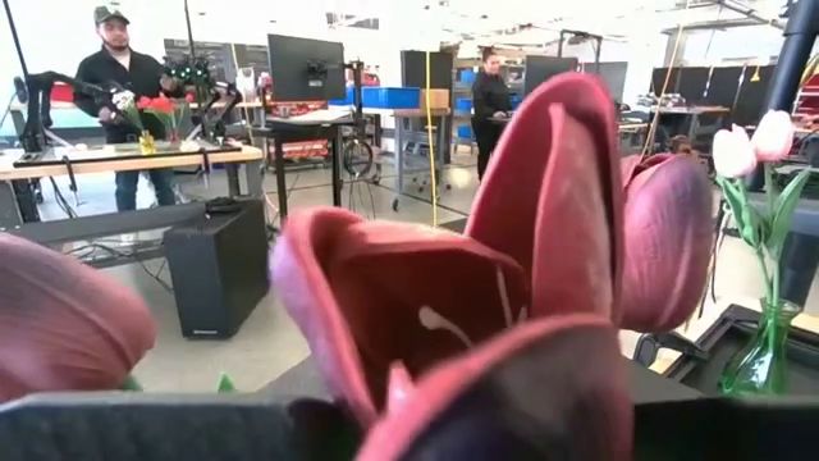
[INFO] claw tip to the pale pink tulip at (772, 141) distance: 44.1 cm
